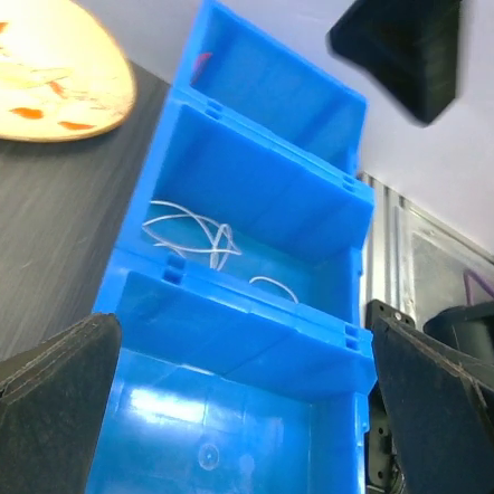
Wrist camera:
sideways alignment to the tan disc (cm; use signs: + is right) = -20.9
